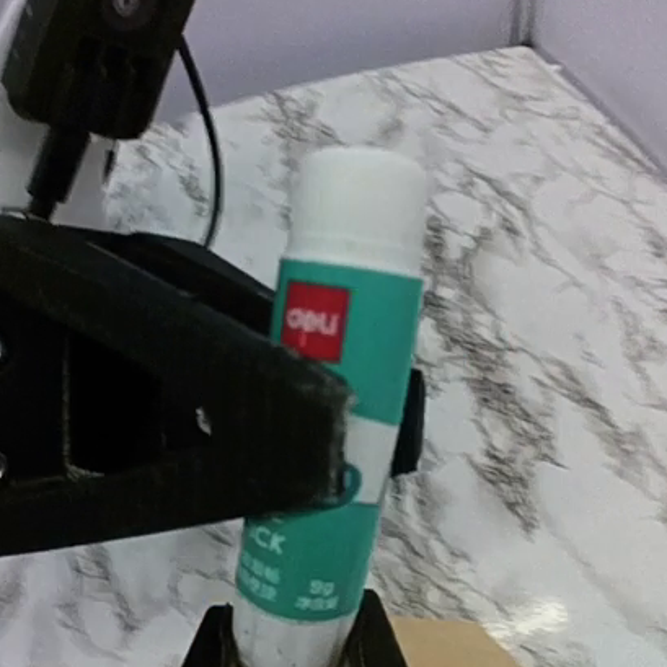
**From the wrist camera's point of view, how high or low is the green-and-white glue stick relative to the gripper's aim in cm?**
up by 6

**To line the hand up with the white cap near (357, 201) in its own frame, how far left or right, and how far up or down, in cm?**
right by 1 / up by 7

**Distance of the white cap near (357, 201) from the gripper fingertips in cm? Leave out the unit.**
7

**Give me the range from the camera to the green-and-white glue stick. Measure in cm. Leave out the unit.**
6

